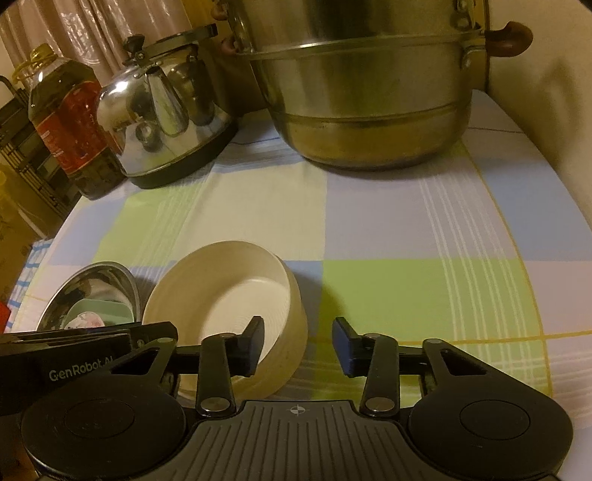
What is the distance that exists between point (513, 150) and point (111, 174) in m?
0.67

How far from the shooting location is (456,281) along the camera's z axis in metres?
0.19

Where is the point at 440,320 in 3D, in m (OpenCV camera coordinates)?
(0.104, 0.056, 0.176)

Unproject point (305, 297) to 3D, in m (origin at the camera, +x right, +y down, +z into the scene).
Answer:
(0.007, 0.045, 0.219)

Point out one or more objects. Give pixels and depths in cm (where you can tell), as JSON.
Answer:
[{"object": "plain cream wall", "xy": [553, 108]}, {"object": "polished steel kettle", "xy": [166, 120], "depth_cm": 31.5}, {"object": "tiered steel steamer pot", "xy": [369, 94], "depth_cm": 21.9}, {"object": "clear plastic oil bottle", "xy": [68, 123]}]

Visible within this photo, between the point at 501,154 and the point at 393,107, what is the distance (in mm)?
173

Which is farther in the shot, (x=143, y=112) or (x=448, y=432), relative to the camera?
(x=143, y=112)

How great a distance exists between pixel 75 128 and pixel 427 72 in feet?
1.77

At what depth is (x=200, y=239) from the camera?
29.8 cm

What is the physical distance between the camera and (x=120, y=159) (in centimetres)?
39.5

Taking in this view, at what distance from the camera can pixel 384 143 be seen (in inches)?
9.96

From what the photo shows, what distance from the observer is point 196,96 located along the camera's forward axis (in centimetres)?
34.9

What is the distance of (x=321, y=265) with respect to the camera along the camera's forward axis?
23.5cm

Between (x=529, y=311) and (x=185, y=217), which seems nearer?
(x=529, y=311)

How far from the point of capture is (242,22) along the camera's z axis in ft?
0.73

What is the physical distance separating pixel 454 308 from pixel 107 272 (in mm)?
345

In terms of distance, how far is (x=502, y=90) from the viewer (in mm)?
329

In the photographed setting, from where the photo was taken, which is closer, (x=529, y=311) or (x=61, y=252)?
(x=529, y=311)
